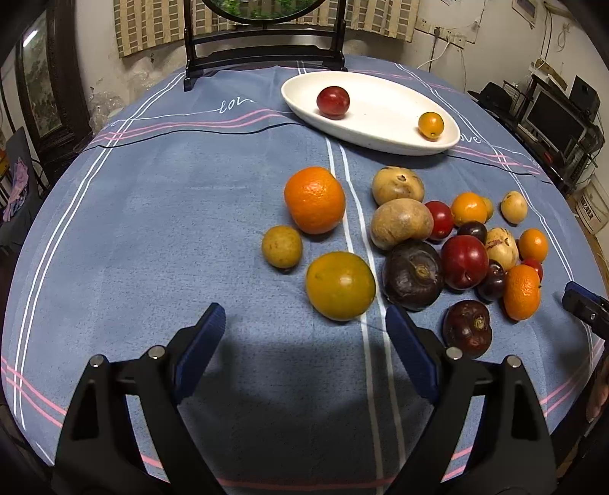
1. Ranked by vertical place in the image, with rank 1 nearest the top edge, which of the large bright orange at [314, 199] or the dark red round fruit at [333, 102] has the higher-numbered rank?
the large bright orange
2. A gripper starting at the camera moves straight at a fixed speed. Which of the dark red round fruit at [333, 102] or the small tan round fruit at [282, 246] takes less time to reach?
the small tan round fruit
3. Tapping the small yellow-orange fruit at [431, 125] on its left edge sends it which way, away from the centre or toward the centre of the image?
away from the centre
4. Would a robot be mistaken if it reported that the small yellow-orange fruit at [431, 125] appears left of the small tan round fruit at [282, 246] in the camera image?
yes
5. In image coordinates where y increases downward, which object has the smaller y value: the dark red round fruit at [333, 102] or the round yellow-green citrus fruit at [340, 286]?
the dark red round fruit
